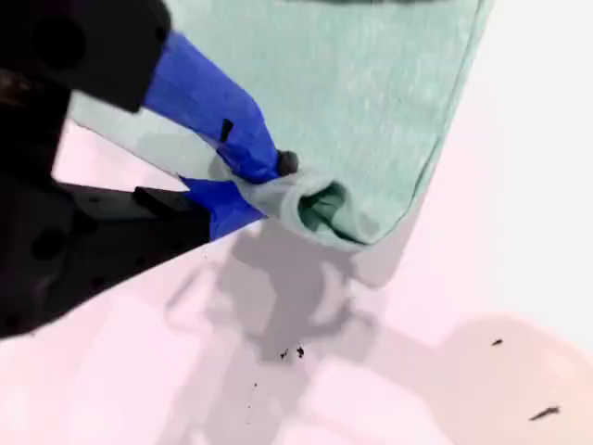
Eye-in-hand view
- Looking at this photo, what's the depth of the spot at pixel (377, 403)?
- About 11.2 cm.
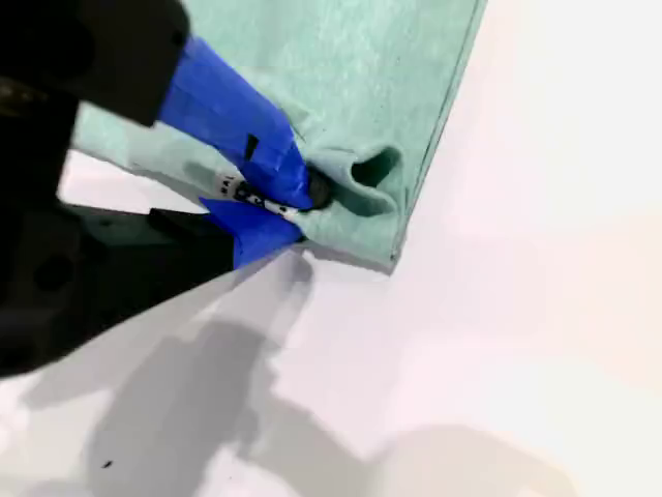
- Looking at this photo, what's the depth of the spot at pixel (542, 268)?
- About 8.3 cm.
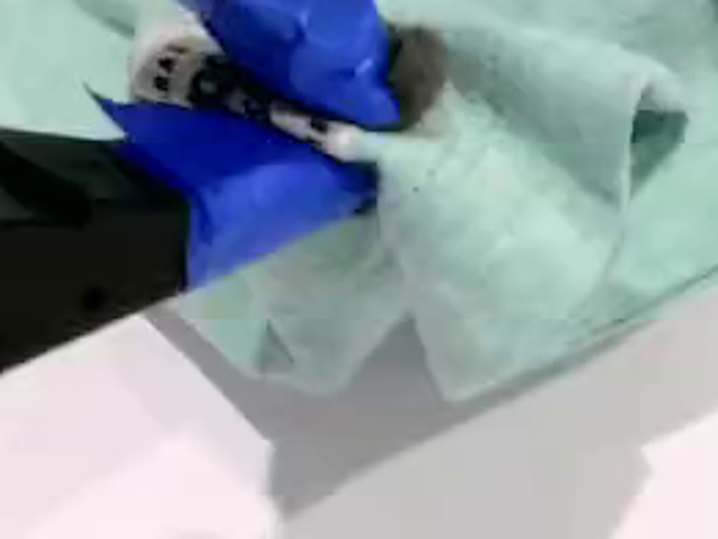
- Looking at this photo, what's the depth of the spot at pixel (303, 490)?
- About 15.7 cm.
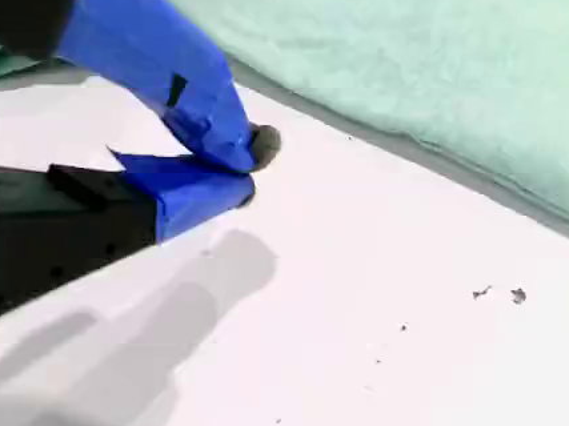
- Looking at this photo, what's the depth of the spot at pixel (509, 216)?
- About 12.6 cm.
